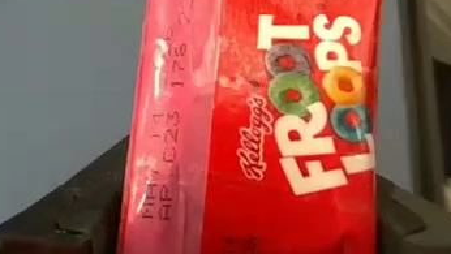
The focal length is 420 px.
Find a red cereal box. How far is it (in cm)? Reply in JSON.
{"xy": [249, 216], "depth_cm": 6.5}
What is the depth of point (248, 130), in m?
0.068
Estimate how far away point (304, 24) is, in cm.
7.2
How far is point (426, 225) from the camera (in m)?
0.060
